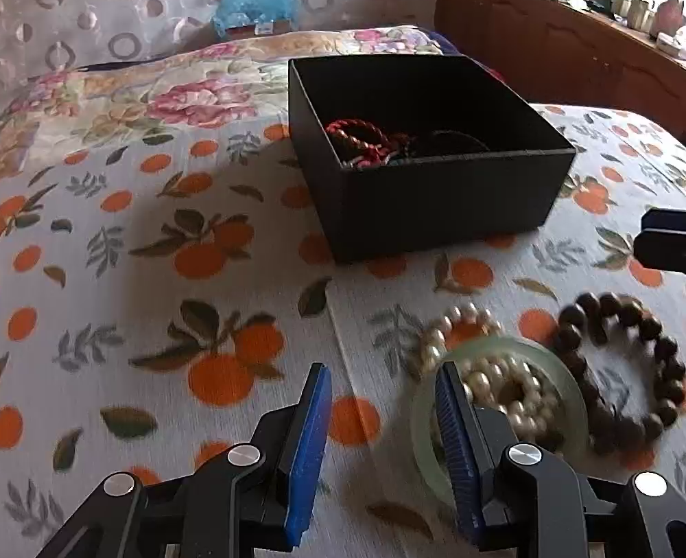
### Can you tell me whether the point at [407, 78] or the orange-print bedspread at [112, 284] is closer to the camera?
the orange-print bedspread at [112, 284]

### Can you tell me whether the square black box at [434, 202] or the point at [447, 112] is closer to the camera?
the square black box at [434, 202]

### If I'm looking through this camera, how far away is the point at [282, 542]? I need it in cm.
6.8 cm

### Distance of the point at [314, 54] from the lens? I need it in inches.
44.9 in

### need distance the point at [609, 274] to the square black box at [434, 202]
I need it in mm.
118 mm

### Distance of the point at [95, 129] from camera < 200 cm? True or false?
true

